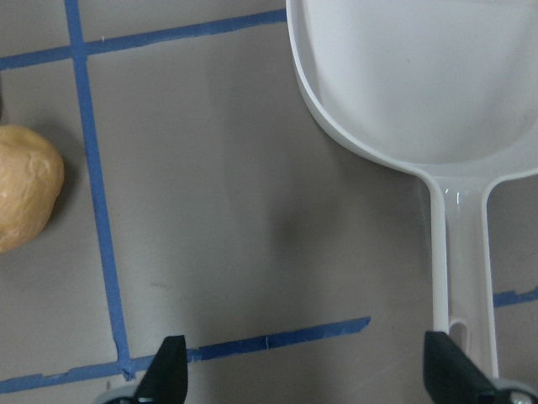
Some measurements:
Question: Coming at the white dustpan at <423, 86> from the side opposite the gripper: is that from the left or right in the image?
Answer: right

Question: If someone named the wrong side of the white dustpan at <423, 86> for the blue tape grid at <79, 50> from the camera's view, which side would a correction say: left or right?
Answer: left

